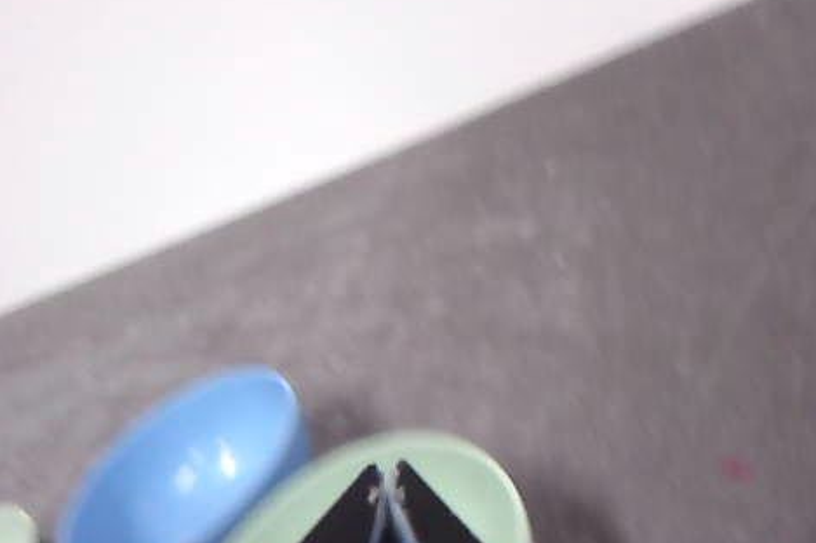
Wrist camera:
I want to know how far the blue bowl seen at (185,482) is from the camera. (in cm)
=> approximately 46.0 centimetres
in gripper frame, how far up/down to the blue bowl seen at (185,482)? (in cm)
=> down by 17.6 centimetres
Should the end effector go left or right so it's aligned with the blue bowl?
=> left
